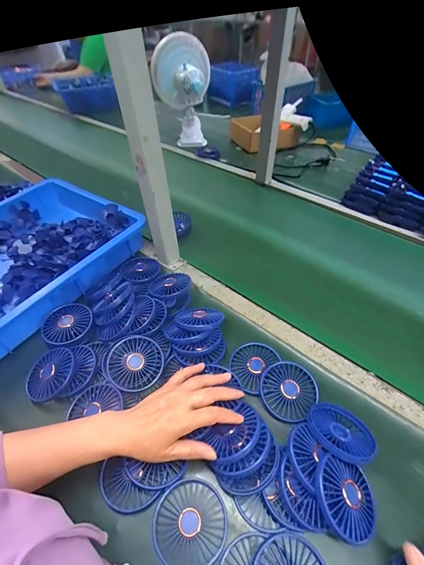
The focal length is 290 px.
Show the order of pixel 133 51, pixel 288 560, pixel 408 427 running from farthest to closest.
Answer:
1. pixel 408 427
2. pixel 133 51
3. pixel 288 560

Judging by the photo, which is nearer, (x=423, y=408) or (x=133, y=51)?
(x=133, y=51)

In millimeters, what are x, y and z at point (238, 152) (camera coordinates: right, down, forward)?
(102, -494, 1091)

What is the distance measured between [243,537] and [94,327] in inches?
15.01

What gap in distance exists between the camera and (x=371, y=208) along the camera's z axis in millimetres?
752

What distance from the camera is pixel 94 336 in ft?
1.704

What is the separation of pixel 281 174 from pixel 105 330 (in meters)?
0.731

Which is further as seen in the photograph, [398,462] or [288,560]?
[398,462]

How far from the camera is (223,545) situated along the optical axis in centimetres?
33.4

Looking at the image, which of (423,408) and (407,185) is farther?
(407,185)

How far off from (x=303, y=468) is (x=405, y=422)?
17.9 cm

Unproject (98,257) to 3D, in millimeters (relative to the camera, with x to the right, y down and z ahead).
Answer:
(-229, -51, 577)

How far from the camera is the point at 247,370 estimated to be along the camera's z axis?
18.54 inches

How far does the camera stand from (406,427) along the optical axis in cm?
40.3

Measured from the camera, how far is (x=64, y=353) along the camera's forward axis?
48.9 centimetres

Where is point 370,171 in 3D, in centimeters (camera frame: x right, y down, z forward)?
(45.5, -32.0, 82.5)

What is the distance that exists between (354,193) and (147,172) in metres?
0.572

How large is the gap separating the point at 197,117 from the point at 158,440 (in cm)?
110.0

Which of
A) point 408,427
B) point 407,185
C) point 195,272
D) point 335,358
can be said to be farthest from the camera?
point 407,185

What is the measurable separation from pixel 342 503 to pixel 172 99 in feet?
3.994

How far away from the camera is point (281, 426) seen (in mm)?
431

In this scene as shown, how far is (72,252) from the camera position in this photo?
63.1cm

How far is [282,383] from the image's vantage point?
0.438m
